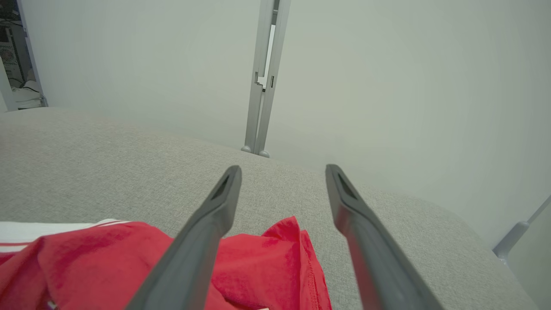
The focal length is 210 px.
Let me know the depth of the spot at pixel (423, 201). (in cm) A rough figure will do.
Somewhere near 45 cm.
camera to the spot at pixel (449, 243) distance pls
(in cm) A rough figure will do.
Approximately 33 cm.
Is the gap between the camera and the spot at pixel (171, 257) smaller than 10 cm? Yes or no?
yes
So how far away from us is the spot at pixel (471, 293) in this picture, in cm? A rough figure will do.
Roughly 25 cm.
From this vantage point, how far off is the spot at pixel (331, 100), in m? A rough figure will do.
About 0.66 m.
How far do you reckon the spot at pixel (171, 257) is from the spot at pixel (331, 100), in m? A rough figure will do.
Just about 0.66 m.
